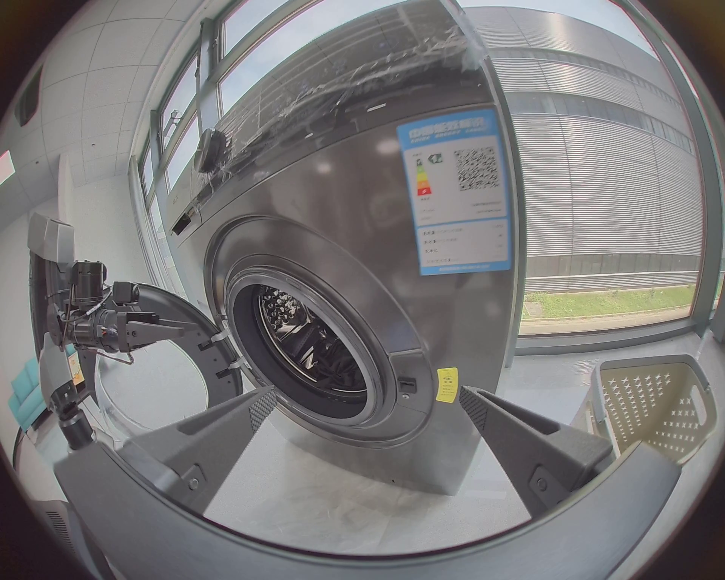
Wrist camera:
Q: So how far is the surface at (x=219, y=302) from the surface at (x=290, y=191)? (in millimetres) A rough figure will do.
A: 296 mm
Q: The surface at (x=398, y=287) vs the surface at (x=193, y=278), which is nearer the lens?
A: the surface at (x=398, y=287)
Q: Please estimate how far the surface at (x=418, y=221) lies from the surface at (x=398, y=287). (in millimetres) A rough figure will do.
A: 55 mm
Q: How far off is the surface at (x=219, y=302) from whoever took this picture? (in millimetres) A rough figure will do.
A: 331 mm
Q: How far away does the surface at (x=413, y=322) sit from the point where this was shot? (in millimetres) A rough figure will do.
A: 169 mm
